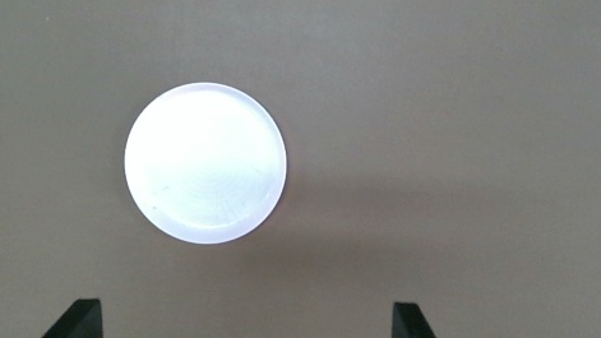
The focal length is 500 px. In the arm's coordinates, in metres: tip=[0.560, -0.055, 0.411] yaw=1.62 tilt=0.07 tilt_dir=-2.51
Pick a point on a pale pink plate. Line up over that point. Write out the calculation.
Pale pink plate: pixel (206, 162)
Where the gripper would land: (284, 167)
Error right in the picture ≈ -0.091 m
Error up in the picture ≈ 0.005 m
Picture right, in the arm's axes = (cos(yaw), sin(yaw)) = (cos(1.62), sin(1.62)) = (-0.049, 0.999)
Picture up, in the arm's axes = (-sin(yaw), cos(yaw)) = (-0.999, -0.049)
Move = error right * picture right + error up * picture up = -0.091 * (-0.049, 0.999) + 0.005 * (-0.999, -0.049) = (-0.001, -0.091) m
Target = tip + move = (0.560, -0.055) + (-0.001, -0.091) = (0.559, -0.146) m
Distance to move = sqrt((-0.001)^2 + (-0.091)^2) = 0.091 m
Lined up to begin with (within 0.02 m)? 0.091 >= 0.02, so no
